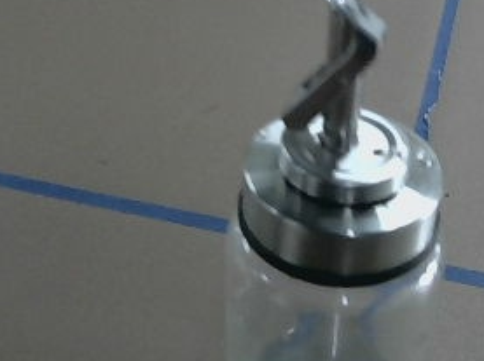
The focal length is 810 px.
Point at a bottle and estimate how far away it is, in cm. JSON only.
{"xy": [332, 243], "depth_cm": 19.2}
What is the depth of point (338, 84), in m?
0.19
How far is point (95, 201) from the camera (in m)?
0.42
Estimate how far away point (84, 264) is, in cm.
38.6
